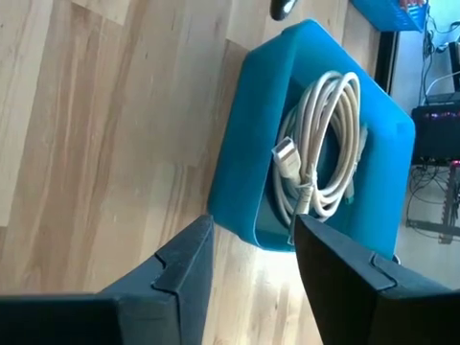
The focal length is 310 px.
Input: How far past the fingertips, in the pointing direction, is the blue bin seen at (322, 57)?
Output: 211 millimeters.
Input: From the fingertips, how far forward (along the gripper axis) is the blue perforated basket seen at (383, 13)?
Output: 354 millimeters.
Input: Work out how far left or right the blue bin seen at (322, 57) is from the claw.
Output: Right 76 millimeters.
